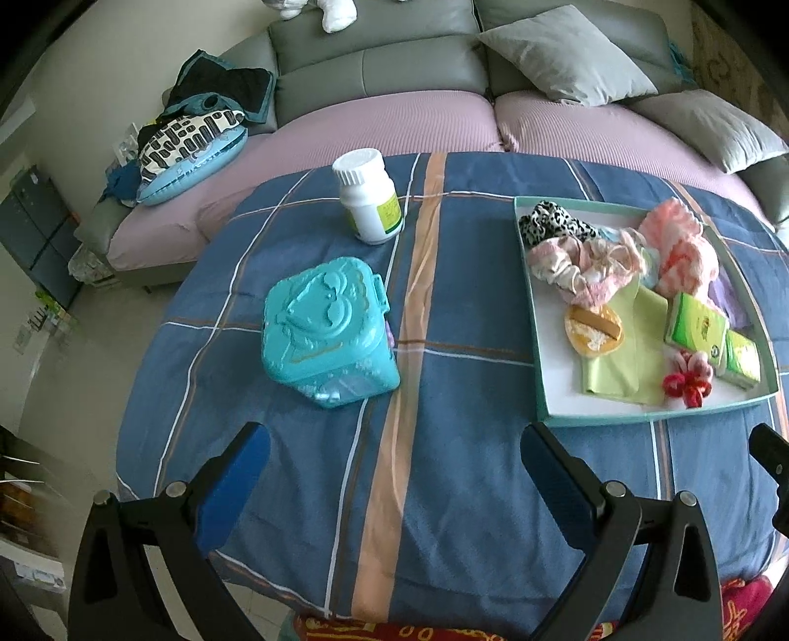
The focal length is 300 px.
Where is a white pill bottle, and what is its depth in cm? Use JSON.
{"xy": [367, 198], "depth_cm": 27.6}
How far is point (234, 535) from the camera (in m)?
0.184
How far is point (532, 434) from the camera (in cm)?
9.8
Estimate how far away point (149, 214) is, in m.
0.730
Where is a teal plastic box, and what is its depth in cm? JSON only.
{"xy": [327, 330], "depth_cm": 16.9}
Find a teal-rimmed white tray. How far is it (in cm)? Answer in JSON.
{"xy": [538, 344], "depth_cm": 19.1}
